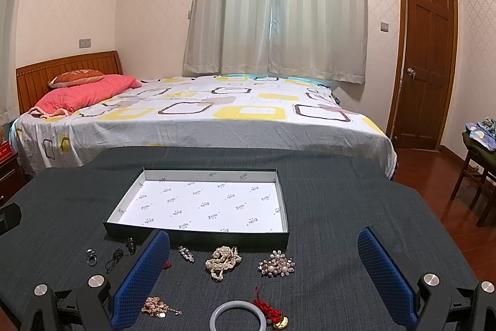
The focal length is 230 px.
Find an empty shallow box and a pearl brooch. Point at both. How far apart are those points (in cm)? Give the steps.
Empty shallow box: at (139, 231), depth ≈ 34.4 cm
Pearl brooch: at (275, 266), depth ≈ 31.9 cm
Offset in the image plane ≈ 23.1 cm
Depth offset = 34.4 - 31.9 = 2.5 cm
Total distance = √(offset in the image plane² + depth offset²) = √(23.1² + 2.5²) = 23.2 cm
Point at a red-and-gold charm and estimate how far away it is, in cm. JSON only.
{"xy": [273, 315], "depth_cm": 24.7}
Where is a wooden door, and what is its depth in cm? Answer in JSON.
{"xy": [426, 63], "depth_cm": 180.6}
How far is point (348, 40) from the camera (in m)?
1.781
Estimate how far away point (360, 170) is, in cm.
64.8
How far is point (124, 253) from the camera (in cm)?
32.5
